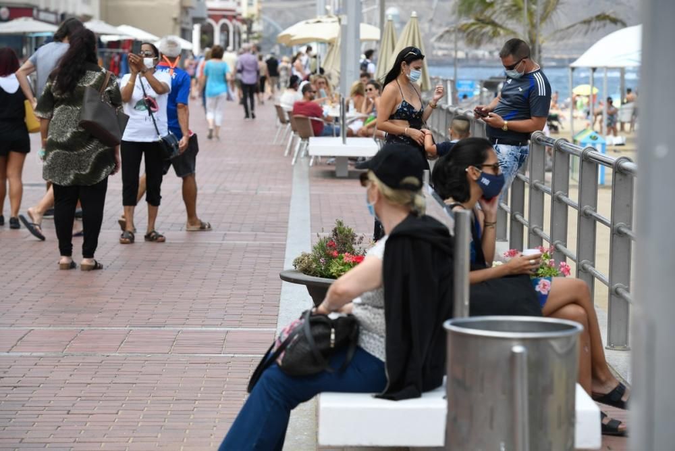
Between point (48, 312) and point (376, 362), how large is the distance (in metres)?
6.66

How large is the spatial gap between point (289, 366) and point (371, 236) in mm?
11735

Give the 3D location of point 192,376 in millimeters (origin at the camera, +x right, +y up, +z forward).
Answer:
(-732, -761, 10671)

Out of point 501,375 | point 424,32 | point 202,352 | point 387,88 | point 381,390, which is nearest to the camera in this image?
point 501,375

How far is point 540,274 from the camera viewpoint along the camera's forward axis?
875 centimetres

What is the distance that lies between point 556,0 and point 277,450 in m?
51.8

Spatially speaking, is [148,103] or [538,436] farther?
[148,103]

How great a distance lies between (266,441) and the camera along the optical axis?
23.3 feet

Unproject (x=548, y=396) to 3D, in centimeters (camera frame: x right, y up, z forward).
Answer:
(56, -46, 563)

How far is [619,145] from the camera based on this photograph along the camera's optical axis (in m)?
52.0

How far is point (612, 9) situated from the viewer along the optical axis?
68.2 meters

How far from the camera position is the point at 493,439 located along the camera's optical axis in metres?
5.66

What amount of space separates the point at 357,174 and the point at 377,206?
77.8 ft

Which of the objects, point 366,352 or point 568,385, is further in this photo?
point 366,352

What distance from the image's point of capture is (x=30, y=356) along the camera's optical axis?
37.1ft

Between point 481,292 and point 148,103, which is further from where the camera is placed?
point 148,103

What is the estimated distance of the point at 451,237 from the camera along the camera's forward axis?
688 centimetres

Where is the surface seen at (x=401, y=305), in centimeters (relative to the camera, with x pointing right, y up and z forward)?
(20, -25, 661)

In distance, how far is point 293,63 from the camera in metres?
74.3

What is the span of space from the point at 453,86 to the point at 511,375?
135ft

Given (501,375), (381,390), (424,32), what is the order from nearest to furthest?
(501,375) < (381,390) < (424,32)

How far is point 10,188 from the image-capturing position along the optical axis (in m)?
20.1

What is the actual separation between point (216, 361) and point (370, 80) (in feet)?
78.7
